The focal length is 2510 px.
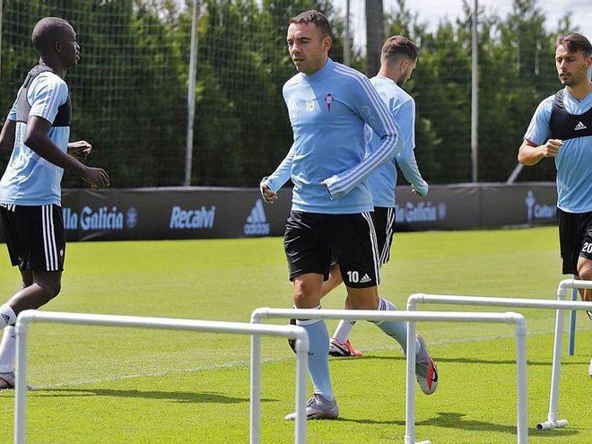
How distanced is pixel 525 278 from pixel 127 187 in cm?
2154

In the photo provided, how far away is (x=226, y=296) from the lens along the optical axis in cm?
2623

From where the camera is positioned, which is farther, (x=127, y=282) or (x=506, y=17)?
(x=506, y=17)

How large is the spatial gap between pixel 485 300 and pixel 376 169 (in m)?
2.03

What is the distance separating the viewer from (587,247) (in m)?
16.9

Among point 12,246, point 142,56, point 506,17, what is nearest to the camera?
point 12,246

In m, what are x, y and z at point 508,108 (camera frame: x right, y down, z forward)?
(5.79, -3.11, 68.36)

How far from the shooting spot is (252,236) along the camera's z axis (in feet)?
157

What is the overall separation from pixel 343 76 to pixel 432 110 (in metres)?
51.6

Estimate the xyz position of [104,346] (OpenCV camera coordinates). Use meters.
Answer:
(-1.43, 0.93, 18.76)

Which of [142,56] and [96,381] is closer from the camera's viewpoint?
[96,381]

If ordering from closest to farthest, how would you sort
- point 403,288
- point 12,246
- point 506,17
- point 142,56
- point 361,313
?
point 361,313, point 12,246, point 403,288, point 142,56, point 506,17

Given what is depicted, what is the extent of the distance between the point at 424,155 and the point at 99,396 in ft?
162

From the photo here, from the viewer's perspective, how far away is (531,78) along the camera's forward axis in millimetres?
70055

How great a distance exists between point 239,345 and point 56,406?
5.25 m

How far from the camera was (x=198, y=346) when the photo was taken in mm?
18964

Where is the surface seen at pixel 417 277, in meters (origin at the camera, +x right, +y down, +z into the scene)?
(1.52, 0.70, 31.39)

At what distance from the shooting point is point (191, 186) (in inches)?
2075

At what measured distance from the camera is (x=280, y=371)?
1657 centimetres

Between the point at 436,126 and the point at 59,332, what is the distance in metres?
44.9

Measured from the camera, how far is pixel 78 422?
13.0 metres

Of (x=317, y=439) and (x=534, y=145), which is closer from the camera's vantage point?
(x=317, y=439)

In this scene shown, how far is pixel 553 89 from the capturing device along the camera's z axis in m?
70.2
